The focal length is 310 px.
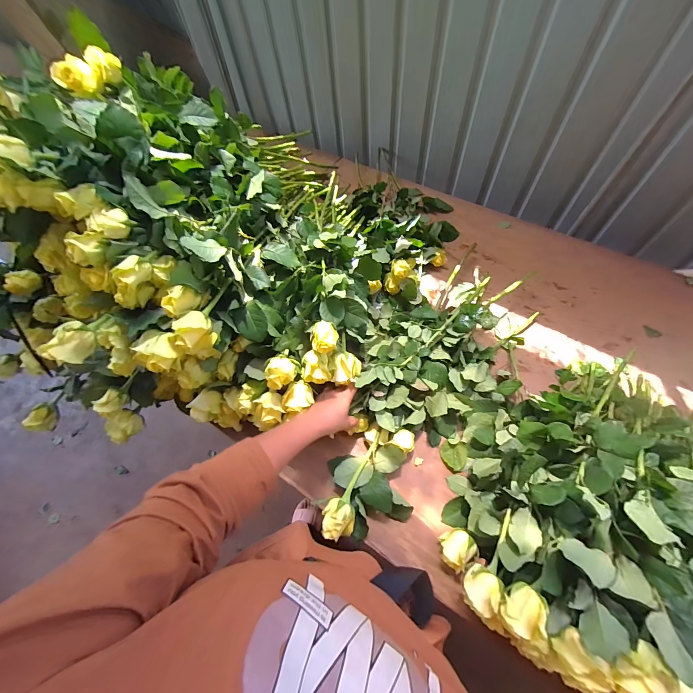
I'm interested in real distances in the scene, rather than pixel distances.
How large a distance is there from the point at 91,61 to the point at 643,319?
110.9 cm

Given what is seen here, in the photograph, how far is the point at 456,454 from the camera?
0.535 m

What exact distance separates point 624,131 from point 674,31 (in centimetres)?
16.6

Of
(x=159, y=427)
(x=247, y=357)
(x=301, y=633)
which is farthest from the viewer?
(x=159, y=427)

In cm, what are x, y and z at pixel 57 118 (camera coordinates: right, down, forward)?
(-37.6, -29.7, 40.0)

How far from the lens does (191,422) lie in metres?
1.391

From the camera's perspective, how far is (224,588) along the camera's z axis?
0.686 ft

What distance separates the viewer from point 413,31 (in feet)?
2.579

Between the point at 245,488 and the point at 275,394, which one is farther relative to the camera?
the point at 275,394

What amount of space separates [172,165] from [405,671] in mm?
641

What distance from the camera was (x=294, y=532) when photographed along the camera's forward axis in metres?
0.442

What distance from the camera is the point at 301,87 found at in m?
1.065

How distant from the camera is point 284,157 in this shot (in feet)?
2.469

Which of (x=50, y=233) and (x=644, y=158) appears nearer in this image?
(x=50, y=233)

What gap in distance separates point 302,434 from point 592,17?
3.194ft

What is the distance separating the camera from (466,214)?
2.928ft

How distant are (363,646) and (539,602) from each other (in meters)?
0.235

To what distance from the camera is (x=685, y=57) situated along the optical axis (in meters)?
0.597

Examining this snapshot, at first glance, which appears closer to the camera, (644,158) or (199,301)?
(199,301)

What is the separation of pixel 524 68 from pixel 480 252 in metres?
0.424

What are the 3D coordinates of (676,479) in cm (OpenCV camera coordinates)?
(45.5, 18.4, 42.4)

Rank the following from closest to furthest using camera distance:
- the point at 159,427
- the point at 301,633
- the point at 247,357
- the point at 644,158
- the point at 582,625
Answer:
the point at 301,633 → the point at 582,625 → the point at 247,357 → the point at 644,158 → the point at 159,427

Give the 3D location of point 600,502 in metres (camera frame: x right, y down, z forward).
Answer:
(0.313, 0.192, 0.378)
